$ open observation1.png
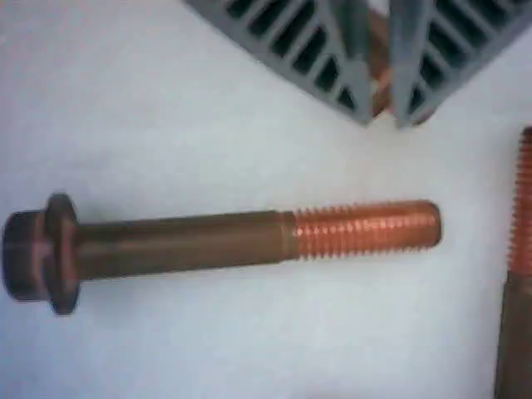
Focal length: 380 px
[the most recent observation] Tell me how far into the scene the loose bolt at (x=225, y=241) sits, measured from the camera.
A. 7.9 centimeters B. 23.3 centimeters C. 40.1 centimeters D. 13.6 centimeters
D. 13.6 centimeters
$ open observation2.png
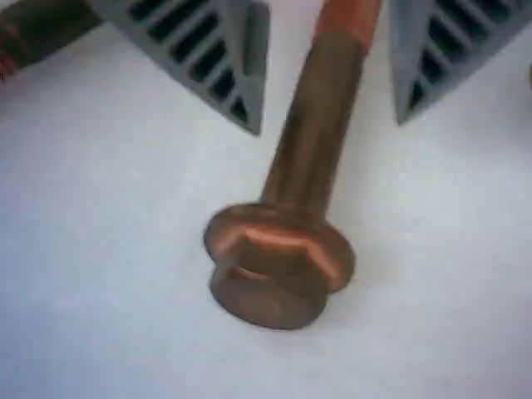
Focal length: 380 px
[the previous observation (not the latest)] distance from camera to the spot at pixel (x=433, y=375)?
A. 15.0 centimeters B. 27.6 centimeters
A. 15.0 centimeters
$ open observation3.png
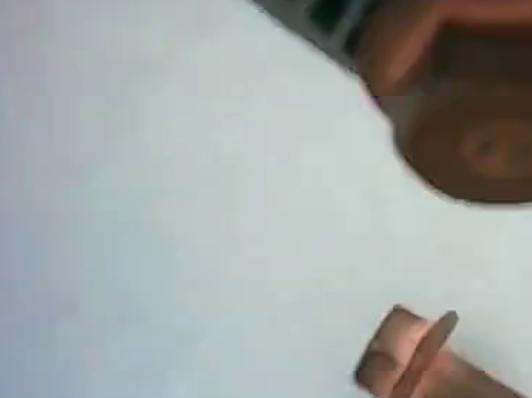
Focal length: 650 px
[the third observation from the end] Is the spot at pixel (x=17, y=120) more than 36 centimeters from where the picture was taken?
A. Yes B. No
B. No
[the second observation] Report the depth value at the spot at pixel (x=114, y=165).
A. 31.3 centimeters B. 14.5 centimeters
B. 14.5 centimeters
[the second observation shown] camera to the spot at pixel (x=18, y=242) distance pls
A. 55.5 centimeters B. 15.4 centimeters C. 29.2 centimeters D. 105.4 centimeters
B. 15.4 centimeters
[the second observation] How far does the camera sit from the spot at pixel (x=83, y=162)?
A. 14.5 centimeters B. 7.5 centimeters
A. 14.5 centimeters
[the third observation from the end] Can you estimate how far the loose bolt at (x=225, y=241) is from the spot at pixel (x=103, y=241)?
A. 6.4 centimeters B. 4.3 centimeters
B. 4.3 centimeters
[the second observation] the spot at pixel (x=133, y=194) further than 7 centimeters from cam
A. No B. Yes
B. Yes
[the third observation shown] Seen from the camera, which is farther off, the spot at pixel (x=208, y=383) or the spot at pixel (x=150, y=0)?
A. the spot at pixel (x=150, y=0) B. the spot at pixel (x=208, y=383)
B. the spot at pixel (x=208, y=383)
